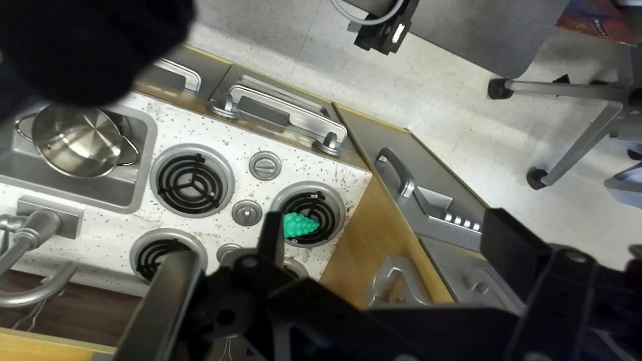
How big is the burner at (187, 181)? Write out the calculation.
True size ≈ 13.0 cm
Endpoints: (151, 181), (233, 181)
Size in the image = 233 - 151 = 82 px
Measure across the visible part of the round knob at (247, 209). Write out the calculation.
True size ≈ 4.9 cm
Endpoints: (247, 199), (247, 226)
Size in the image = 226 - 199 = 27 px
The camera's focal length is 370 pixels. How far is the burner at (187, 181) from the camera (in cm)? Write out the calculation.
Depth = focal length * true size / size in the image = 370 * 13.0 / 82 = 58.7 cm
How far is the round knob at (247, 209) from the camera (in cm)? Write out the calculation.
Depth = focal length * true size / size in the image = 370 * 4.9 / 27 = 67.1 cm
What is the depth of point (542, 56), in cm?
113.7
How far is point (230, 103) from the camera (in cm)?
60.1
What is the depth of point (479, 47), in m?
0.420
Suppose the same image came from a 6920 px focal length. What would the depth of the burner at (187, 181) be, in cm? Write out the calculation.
Depth = focal length * true size / size in the image = 6920 * 13.0 / 82 = 1097.1 cm
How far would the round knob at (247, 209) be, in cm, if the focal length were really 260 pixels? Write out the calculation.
Depth = focal length * true size / size in the image = 260 * 4.9 / 27 = 47.2 cm
